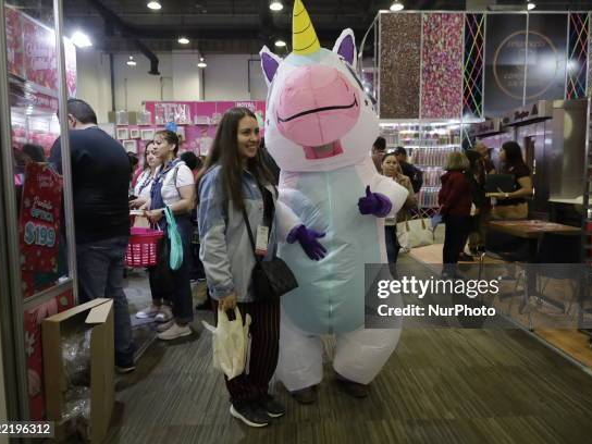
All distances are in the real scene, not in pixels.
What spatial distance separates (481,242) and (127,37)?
33.7 ft

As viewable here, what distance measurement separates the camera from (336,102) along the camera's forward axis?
2.23 meters

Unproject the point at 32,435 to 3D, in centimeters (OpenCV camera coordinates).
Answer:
(-110, 89, 198)

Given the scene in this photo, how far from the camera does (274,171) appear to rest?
301 cm

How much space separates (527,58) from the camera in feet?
25.6

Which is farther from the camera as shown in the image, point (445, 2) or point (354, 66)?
point (445, 2)

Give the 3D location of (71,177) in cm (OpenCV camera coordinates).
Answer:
(-115, -22, 242)

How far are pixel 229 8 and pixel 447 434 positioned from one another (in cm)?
1167

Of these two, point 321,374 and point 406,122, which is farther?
point 406,122

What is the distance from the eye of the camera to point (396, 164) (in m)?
3.77

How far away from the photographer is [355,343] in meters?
2.45

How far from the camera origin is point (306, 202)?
94.9 inches

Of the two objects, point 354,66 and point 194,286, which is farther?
point 194,286

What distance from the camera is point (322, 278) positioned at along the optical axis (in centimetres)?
236

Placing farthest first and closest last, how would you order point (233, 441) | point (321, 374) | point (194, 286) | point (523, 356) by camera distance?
point (194, 286), point (523, 356), point (321, 374), point (233, 441)

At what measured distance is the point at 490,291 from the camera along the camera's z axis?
4.27m

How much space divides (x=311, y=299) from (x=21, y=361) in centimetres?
128

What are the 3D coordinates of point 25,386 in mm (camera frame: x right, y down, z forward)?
(-1094, 668, 1927)

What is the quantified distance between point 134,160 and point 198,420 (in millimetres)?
4441

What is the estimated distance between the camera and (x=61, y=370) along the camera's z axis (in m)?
2.09

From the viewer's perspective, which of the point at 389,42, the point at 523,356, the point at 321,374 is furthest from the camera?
the point at 389,42

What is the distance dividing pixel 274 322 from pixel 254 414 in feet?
1.50

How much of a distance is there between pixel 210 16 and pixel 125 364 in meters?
11.1
